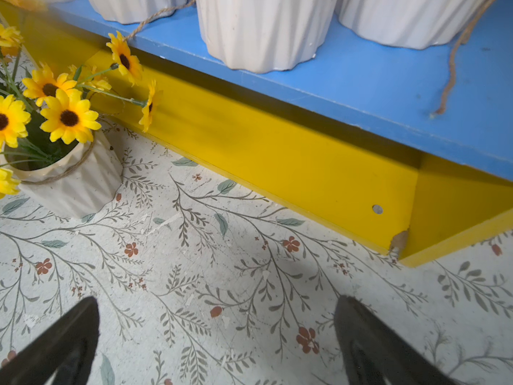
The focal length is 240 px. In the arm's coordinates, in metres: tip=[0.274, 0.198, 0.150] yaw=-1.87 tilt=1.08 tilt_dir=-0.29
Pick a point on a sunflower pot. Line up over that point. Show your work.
Sunflower pot: at (266, 2)
Going straight down, the gripper lands at: (228, 337)
Offset right in the image ≈ 0.023 m
Offset up in the image ≈ 0.132 m
Image right, in the arm's axes = (cos(yaw), sin(yaw)) = (cos(-1.87), sin(-1.87)) = (-0.295, -0.956)
Image up, in the arm's axes = (-sin(yaw), cos(yaw)) = (0.956, -0.295)
Move = offset right × image right + offset up × image up = 0.023 × (-0.295, -0.956) + 0.132 × (0.956, -0.295) = (0.119, -0.061) m
New position = tip + move = (0.274, 0.198) + (0.119, -0.061) = (0.393, 0.137) m
Distance to move = √(0.119² + (-0.061)²) = 0.134 m
Lined up before moving (within 0.02 m)? 0.134 ≥ 0.02, so no
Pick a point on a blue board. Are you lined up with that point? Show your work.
Blue board: at (370, 85)
Going straight down, the gripper lands at: (228, 337)
Offset right in the image ≈ 0.094 m
Offset up in the image ≈ 0.121 m
Image right, in the arm's axes = (cos(yaw), sin(yaw)) = (cos(-1.87), sin(-1.87)) = (-0.295, -0.956)
Image up, in the arm's axes = (-sin(yaw), cos(yaw)) = (0.956, -0.295)
Move = offset right × image right + offset up × image up = 0.094 × (-0.295, -0.956) + 0.121 × (0.956, -0.295) = (0.088, -0.126) m
New position = tip + move = (0.274, 0.198) + (0.088, -0.126) = (0.362, 0.072) m
Distance to move = √(0.088² + (-0.126)²) = 0.154 m
Lined up (within 0.02 m)? 0.154 ≥ 0.02, so no
